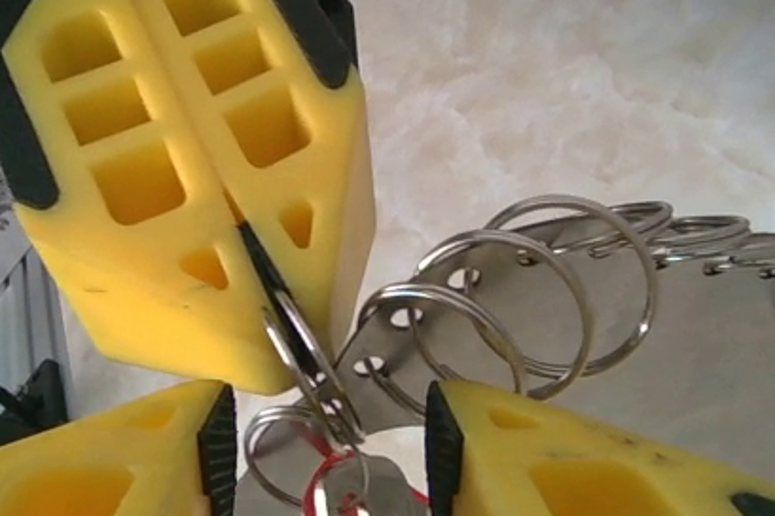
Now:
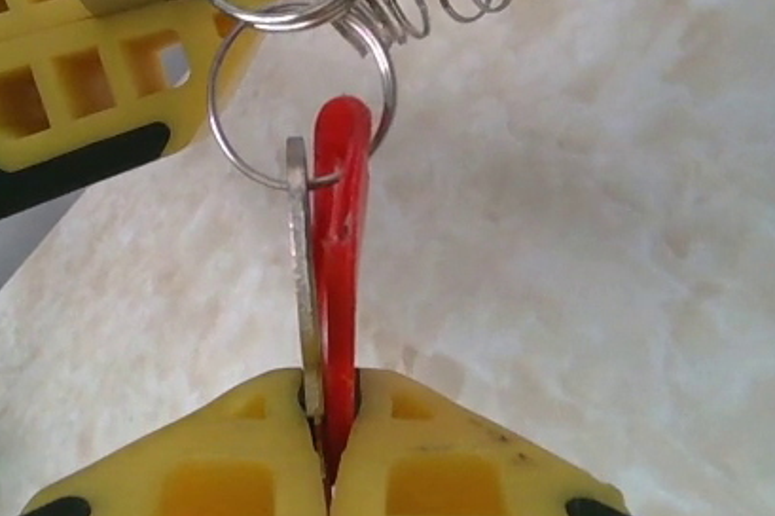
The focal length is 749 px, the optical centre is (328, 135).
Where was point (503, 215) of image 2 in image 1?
[616, 177]
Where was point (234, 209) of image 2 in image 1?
hidden
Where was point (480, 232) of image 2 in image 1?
[593, 194]
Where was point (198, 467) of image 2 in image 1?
on the gripper
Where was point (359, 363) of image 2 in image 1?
hidden
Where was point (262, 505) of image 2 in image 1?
on the gripper
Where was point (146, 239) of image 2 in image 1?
hidden
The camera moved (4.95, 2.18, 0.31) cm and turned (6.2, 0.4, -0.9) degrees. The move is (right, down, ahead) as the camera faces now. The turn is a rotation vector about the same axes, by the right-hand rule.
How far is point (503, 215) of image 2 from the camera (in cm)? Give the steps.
Same point in image 1: (616, 177)
Lens distortion: small
Without the rotation = (616, 177) rotated by (-6.2, -0.4, 0.9) degrees = (612, 263)
Disparity in x = 612 - 503 = 109 px
Pixels from centre = 612 - 328 = 284 px
Depth = (focal length * move right - pixels from centre * move ahead) / disparity = (749 * 4.95 - 284 * 0.31) / 109 = (3707.55 - 88.04) / 109 = 3619.51 / 109 = 33.2 cm
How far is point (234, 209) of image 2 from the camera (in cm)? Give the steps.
Same point in image 1: hidden, so can't triangulate
Estimated depth ~ 49.9 cm
